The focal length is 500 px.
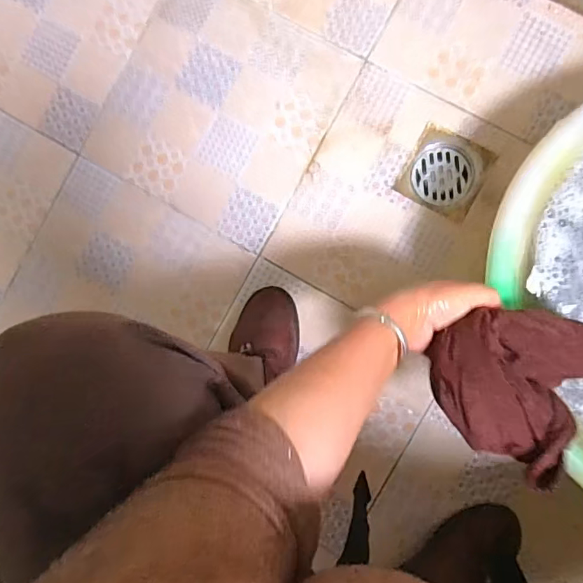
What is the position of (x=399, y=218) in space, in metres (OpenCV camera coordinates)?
(0.145, -0.099, 0.647)

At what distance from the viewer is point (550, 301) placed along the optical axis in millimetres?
513

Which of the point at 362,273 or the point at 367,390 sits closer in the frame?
the point at 367,390

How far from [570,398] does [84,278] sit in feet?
2.112

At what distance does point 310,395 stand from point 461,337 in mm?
155

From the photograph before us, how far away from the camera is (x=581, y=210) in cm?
51.1

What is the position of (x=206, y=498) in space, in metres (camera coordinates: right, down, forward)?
(-0.038, 0.094, 0.236)

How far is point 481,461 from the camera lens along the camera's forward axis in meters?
0.650

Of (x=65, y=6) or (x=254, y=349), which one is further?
(x=65, y=6)

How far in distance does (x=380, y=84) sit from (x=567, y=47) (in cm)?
24.0

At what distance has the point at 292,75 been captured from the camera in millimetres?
662

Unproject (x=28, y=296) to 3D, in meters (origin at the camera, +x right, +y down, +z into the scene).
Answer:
(-0.380, 0.004, 0.745)

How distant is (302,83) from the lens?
26.00 inches

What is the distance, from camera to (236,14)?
0.673 metres

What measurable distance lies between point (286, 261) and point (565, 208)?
1.135ft

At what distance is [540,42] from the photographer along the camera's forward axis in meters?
0.602

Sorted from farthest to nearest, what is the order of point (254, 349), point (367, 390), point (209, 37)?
1. point (209, 37)
2. point (254, 349)
3. point (367, 390)

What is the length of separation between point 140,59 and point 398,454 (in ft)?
2.147

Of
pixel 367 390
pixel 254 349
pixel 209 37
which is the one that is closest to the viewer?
pixel 367 390

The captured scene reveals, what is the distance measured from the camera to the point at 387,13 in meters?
0.634

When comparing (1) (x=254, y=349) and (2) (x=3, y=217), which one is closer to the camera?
(1) (x=254, y=349)

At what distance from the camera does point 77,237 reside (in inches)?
28.44

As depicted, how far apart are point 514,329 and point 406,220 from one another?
25.7cm
